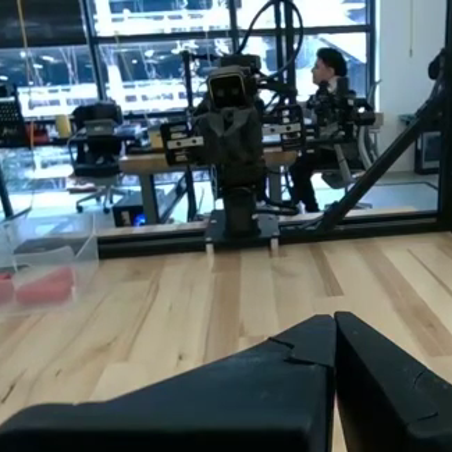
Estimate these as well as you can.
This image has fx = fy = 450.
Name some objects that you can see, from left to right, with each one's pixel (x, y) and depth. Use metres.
red object: [36, 134], 3.794 m
red object: [56, 287], 0.571 m
black office chair: [99, 150], 3.650 m
black drawer unit: [128, 212], 2.625 m

